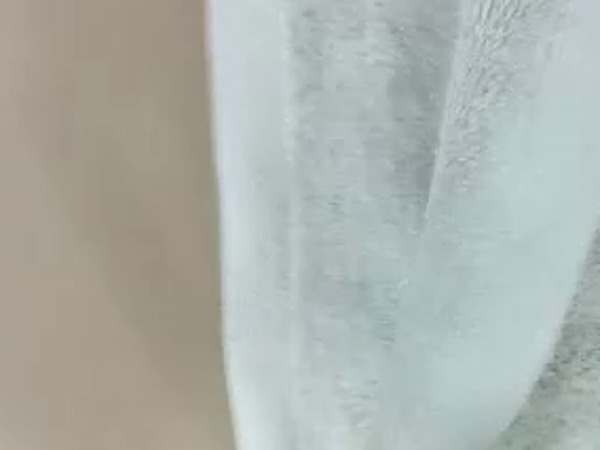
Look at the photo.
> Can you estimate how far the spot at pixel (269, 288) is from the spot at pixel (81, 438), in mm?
Close to 78 millimetres.
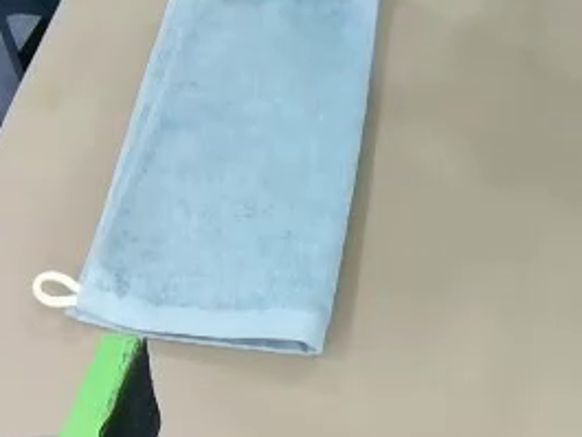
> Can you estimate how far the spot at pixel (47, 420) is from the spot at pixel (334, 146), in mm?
Close to 263 millimetres.
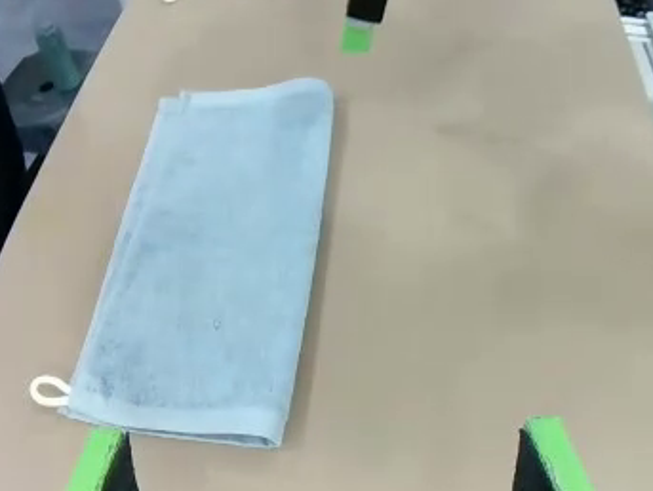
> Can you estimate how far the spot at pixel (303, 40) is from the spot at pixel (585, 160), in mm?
Close to 324 millimetres.
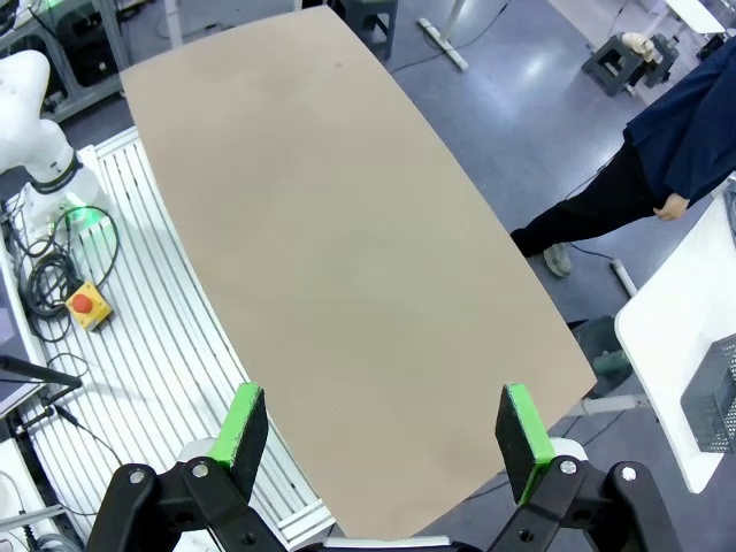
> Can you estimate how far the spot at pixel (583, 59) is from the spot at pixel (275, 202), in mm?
Close to 3118 millimetres.
